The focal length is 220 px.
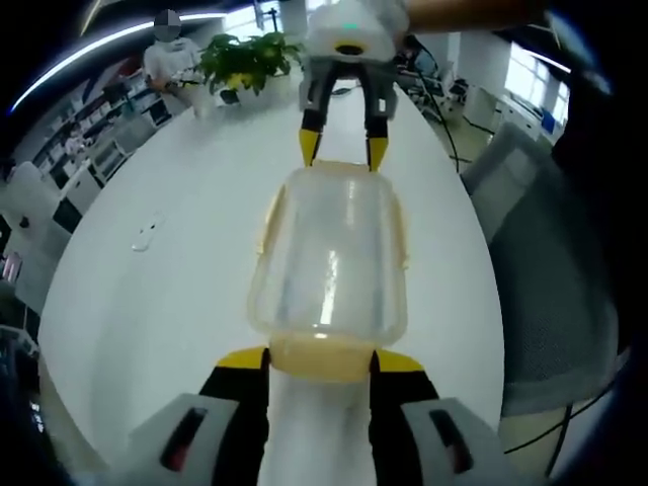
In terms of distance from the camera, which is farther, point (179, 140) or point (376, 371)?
point (179, 140)

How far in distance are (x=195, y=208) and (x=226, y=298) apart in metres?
0.198

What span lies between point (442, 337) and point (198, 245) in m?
0.350

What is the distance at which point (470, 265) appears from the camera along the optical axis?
0.245m

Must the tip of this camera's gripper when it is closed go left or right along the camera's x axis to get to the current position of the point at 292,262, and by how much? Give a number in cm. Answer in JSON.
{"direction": "left", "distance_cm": 2.8}

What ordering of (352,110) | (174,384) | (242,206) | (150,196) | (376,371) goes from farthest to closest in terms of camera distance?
(352,110)
(150,196)
(242,206)
(174,384)
(376,371)

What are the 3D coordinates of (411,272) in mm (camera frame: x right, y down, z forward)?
(111, 28, 246)

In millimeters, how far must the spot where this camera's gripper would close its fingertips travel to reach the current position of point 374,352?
37

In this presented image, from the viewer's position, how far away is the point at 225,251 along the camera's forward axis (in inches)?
10.93

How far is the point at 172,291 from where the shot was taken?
246mm

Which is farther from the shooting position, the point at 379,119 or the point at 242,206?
the point at 242,206

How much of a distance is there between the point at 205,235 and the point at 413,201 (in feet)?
1.088

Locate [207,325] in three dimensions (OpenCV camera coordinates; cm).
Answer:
(-13.8, 9.1, 22.0)

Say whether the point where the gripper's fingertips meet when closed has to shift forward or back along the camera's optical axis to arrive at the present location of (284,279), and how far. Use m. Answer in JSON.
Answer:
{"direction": "forward", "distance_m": 0.085}

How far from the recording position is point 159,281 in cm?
25.5

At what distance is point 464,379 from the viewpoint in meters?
0.167

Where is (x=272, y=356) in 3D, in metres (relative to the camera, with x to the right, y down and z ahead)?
(-0.028, 0.062, 0.112)

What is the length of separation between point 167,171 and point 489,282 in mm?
723

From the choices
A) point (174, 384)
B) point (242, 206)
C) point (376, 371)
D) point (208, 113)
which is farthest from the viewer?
point (208, 113)

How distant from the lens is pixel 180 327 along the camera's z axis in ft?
0.714

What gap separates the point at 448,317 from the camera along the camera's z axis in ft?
0.692

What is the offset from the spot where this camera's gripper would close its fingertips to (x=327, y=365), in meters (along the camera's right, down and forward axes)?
(0.006, 0.016, -0.014)

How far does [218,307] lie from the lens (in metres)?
0.233

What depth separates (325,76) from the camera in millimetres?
161

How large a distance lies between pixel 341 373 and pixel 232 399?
6.9 centimetres

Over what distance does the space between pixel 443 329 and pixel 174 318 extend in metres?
0.335

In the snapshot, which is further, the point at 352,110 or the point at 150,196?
the point at 352,110
